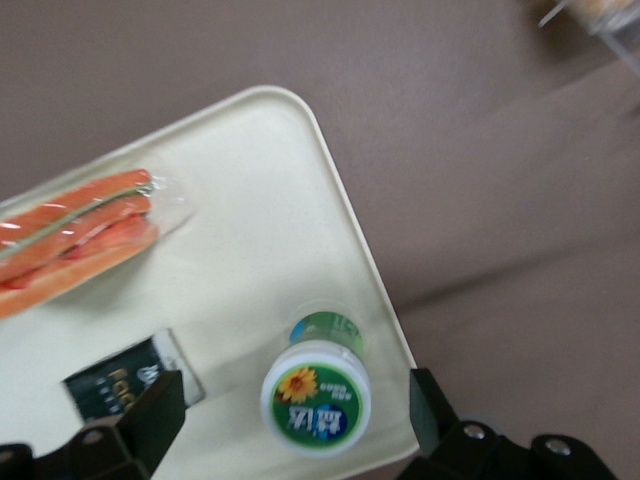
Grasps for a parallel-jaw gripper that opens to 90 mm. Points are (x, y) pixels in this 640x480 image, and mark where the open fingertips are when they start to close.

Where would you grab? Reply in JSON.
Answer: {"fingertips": [[252, 366], [387, 392]]}

